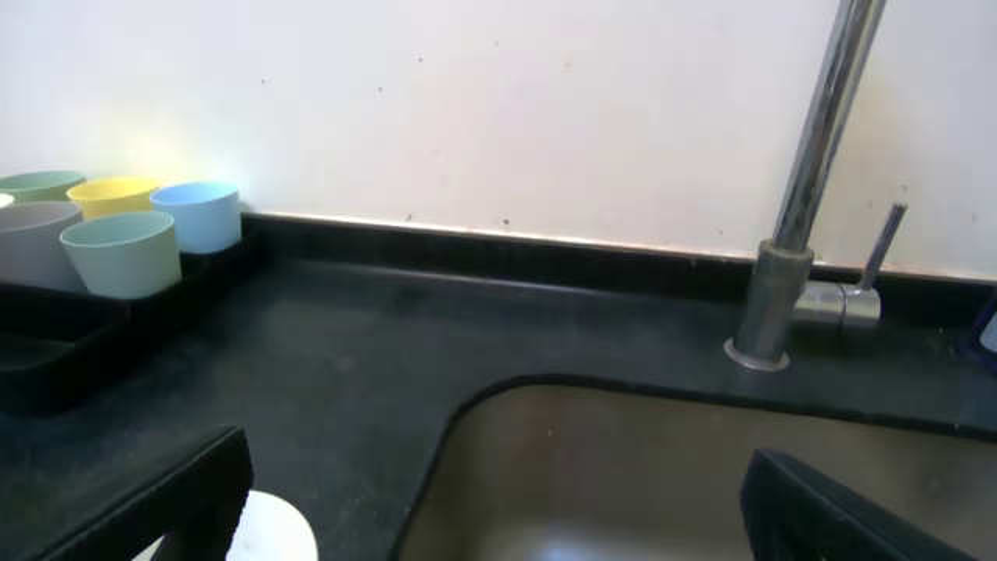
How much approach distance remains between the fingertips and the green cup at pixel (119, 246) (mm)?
roughly 274 millimeters
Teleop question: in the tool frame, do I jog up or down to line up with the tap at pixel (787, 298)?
down
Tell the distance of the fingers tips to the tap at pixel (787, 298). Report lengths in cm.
roughly 35.6 centimeters
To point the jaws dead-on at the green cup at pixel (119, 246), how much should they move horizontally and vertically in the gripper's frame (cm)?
left: 29.2 centimeters; down: 8.3 centimeters
